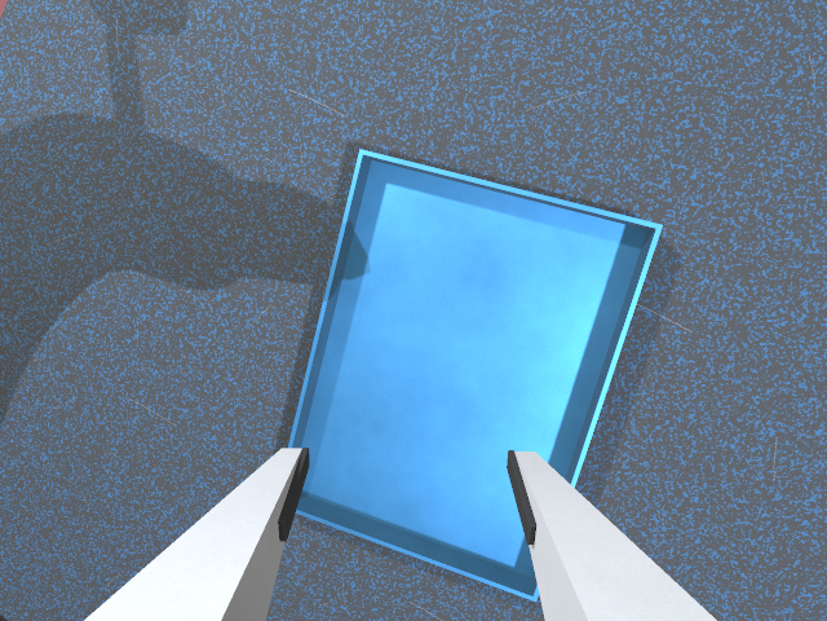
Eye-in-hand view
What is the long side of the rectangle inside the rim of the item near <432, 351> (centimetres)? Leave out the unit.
21
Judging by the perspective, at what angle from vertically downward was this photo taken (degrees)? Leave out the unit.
12
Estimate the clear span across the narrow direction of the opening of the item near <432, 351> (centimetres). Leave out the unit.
16
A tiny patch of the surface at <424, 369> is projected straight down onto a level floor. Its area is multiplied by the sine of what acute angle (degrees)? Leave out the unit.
90
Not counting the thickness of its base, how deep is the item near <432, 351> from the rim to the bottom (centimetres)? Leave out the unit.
2
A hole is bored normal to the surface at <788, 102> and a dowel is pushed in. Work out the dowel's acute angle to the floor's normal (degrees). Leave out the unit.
0
